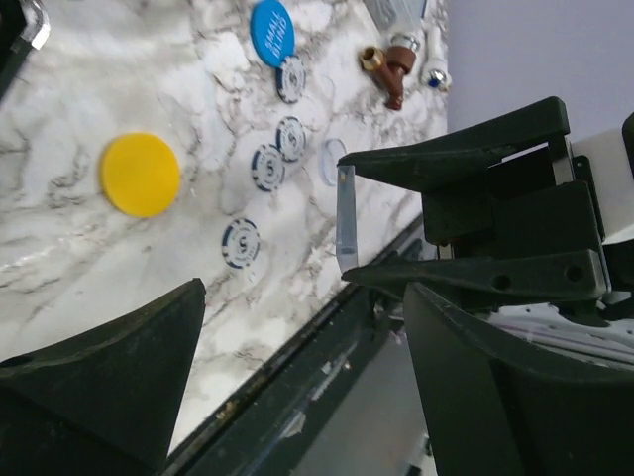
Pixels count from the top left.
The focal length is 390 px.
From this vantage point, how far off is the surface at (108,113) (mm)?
212
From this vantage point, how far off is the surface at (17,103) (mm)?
177
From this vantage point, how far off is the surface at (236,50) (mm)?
284
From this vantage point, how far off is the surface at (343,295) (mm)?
481
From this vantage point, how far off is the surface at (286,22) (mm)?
318
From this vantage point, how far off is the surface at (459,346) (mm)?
96
